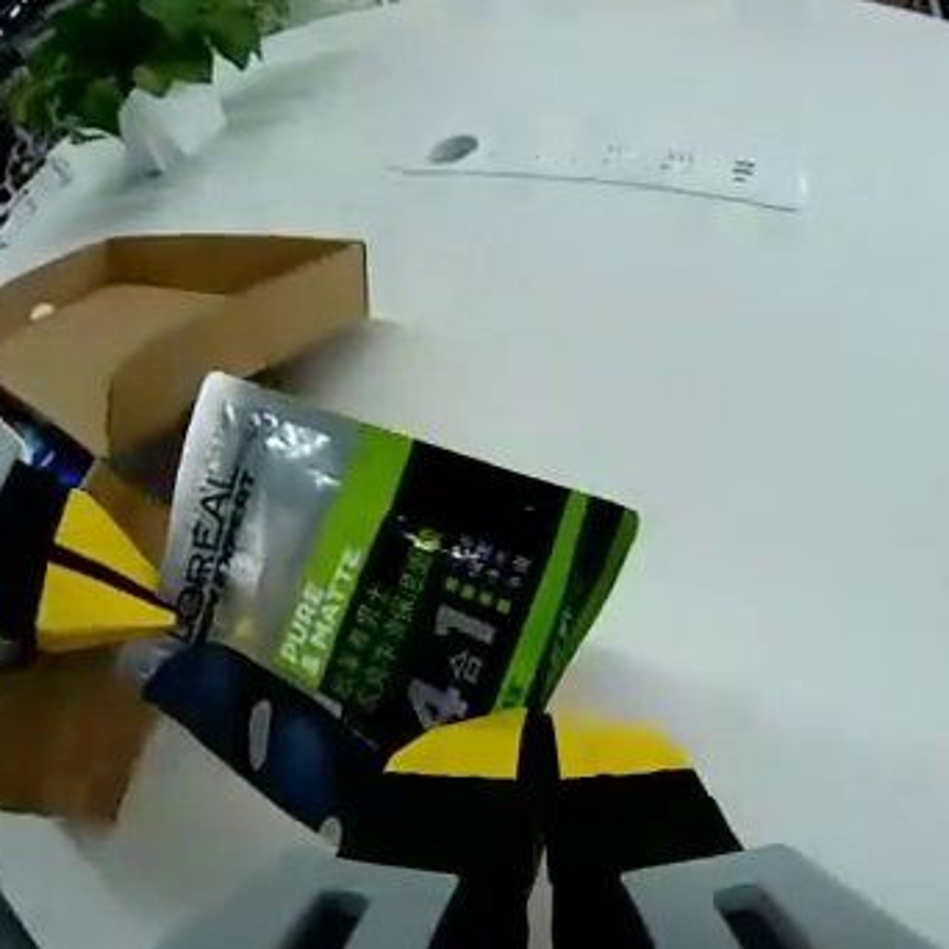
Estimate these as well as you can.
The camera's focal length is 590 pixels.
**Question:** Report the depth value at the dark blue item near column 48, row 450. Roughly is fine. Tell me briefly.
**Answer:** 23 centimetres from the camera.

